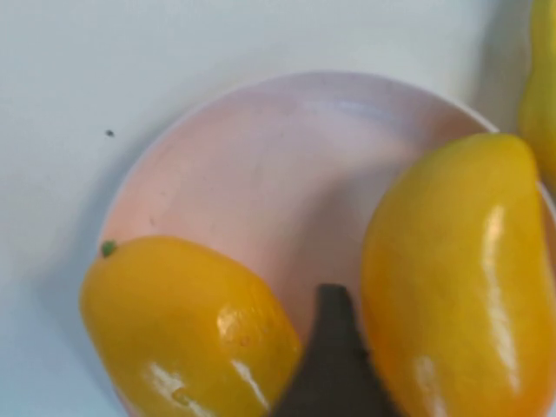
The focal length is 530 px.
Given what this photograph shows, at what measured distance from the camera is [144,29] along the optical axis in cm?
21.1

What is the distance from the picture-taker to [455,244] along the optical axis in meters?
0.149

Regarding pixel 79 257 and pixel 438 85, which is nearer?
pixel 438 85

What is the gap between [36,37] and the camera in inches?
8.53

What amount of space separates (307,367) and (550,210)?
0.147m

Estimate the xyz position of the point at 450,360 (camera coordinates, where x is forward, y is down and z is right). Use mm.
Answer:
(138, 36, 45)

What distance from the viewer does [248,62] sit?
21.0cm

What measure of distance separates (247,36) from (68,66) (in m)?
0.075

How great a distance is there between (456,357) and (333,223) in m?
0.088

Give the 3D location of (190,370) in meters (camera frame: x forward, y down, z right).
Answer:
(0.168, 0.048, -0.027)

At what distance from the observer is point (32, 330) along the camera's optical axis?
24.3cm

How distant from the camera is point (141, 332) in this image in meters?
0.173

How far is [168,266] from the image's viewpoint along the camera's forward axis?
0.176 m

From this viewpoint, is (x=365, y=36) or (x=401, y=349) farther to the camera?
(x=365, y=36)

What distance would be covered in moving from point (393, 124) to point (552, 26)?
0.061m

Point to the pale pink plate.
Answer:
[261, 174]

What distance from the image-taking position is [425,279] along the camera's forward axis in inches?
5.88

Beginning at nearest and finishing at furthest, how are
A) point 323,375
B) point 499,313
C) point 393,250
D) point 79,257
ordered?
point 323,375, point 499,313, point 393,250, point 79,257
